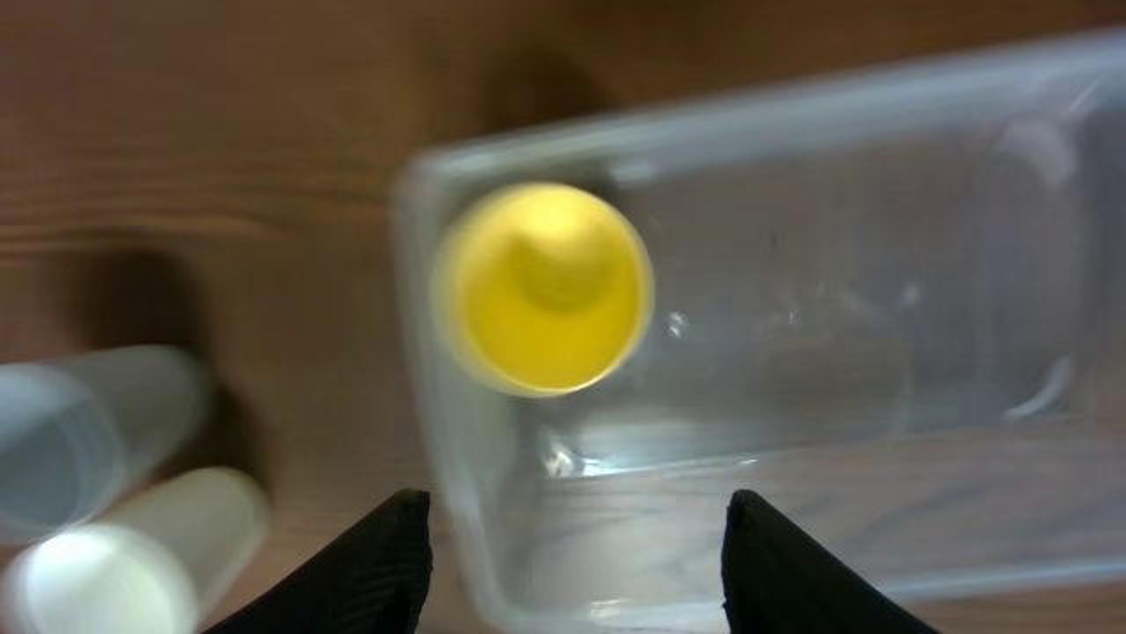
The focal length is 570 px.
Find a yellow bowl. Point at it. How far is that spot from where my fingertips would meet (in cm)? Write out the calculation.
Where the fingertips would meet: pixel (561, 520), depth: about 9.5 cm
Yellow bowl: pixel (541, 272), depth: about 23.5 cm
Ahead = object depth - fingertip depth = 23.5 - 9.5 = 14.0 cm
Right of the fingertips: about -1.0 cm
Down from the fingertips: about -5.2 cm
Total distance = sqrt(ahead^2 + right^2 + down^2) = sqrt(14.0^2 + (-1.0)^2 + (-5.2)^2) = 15.0 cm
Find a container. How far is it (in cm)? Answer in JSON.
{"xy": [873, 375], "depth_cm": 30.2}
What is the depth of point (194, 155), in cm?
30.3
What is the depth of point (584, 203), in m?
0.211
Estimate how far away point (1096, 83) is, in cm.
27.3
